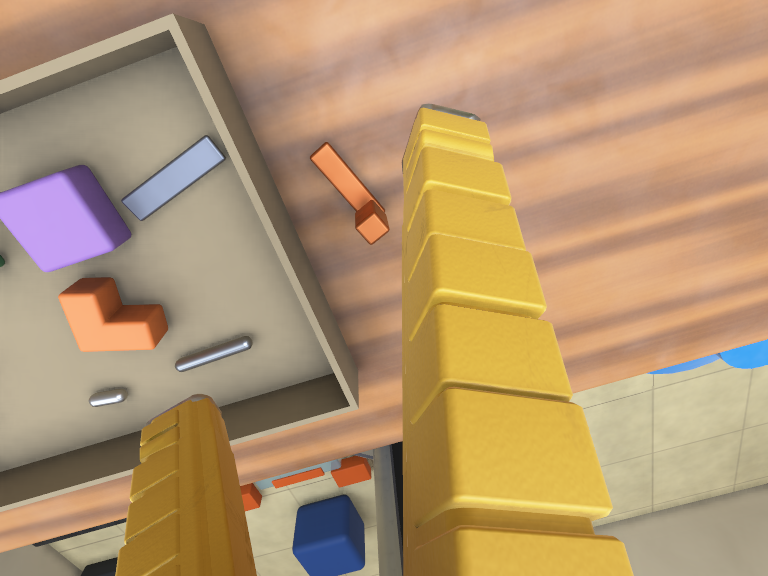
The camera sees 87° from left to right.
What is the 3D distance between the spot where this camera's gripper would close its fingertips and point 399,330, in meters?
0.192

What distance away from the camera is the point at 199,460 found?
0.363 feet

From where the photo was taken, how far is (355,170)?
269mm

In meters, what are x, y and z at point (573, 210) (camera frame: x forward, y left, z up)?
(0.292, -0.136, 0.056)

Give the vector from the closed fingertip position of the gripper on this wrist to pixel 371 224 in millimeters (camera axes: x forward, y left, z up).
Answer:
(103, 6, 60)

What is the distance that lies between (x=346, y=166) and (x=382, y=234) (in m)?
0.055

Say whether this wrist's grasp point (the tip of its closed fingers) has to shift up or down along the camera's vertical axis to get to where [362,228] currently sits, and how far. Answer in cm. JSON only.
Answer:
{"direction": "up", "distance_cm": 5.8}

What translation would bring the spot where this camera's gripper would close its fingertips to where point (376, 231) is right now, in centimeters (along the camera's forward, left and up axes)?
(10.5, 0.3, 5.6)

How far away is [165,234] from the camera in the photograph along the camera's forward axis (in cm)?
28.0

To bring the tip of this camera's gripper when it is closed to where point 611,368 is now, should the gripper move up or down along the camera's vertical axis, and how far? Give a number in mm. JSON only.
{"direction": "down", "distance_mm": 50}

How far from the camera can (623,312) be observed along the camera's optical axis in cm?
33.7

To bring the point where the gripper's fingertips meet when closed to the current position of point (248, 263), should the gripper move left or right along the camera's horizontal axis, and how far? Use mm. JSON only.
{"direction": "left", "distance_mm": 96}

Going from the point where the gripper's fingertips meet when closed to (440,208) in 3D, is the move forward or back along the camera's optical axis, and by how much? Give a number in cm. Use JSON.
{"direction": "back", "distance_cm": 7.2}

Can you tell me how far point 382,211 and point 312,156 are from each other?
0.056 meters

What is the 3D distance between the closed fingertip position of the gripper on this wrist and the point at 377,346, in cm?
19.8

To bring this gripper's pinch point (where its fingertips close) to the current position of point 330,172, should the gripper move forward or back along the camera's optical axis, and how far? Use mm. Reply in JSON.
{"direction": "forward", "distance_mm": 124}

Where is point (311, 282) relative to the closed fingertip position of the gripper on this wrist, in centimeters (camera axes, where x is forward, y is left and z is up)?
(14.4, 4.9, 2.6)

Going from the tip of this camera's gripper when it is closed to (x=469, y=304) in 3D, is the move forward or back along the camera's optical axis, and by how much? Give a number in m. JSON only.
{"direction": "back", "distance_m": 0.082}

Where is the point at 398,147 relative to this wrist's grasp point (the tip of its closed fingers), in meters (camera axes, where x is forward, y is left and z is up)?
(0.125, -0.011, 0.114)
